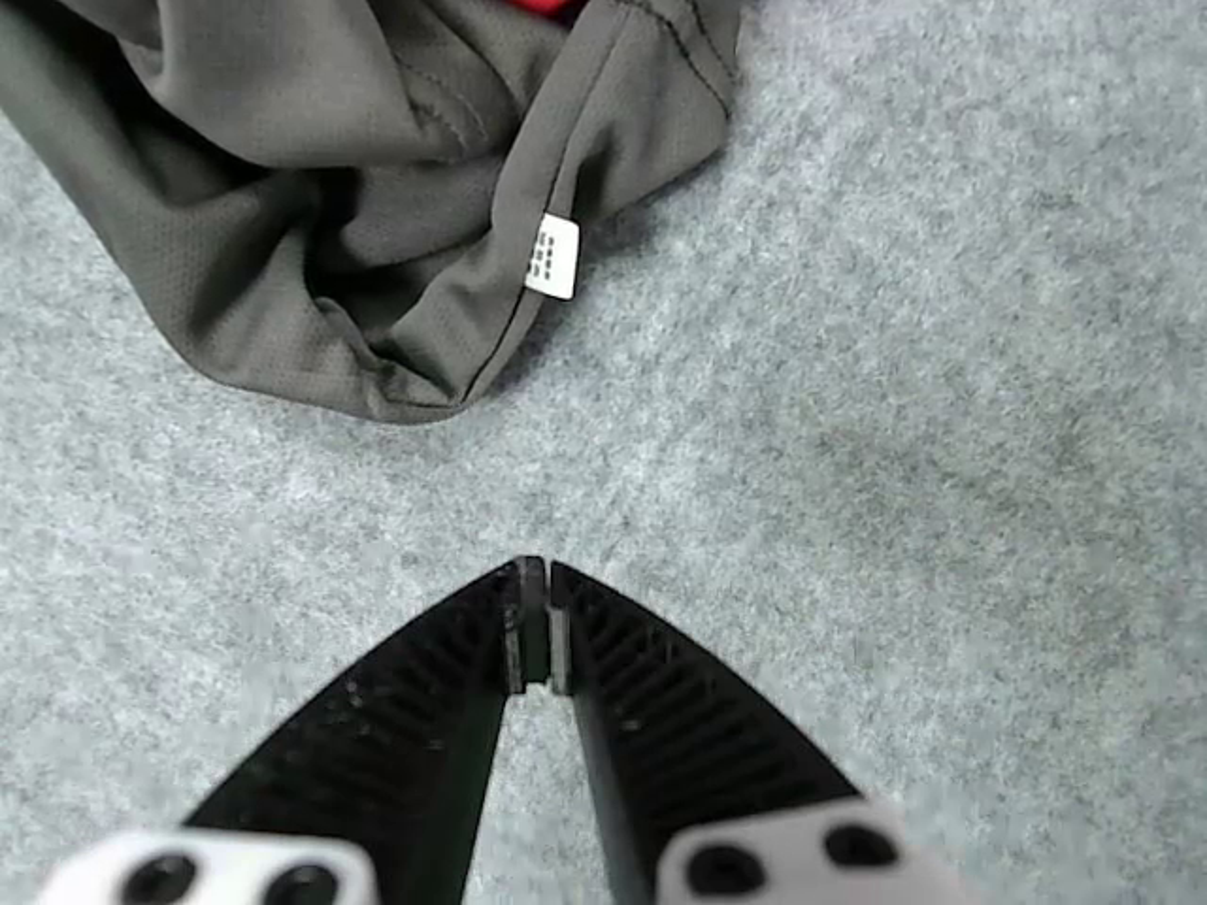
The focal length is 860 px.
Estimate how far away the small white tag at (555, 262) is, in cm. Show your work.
Actual span ≈ 1.5 cm
Endpoints: (546, 295), (567, 221)
Span in pixels = √((567 - 546)² + (295 - 221)²) = 77 px
Depth = focal length · actual span / span in pixels = 860 · 1.5 / 77 = 16.8 cm
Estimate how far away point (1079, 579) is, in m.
0.21
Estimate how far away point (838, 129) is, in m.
0.19
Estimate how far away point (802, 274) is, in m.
0.20
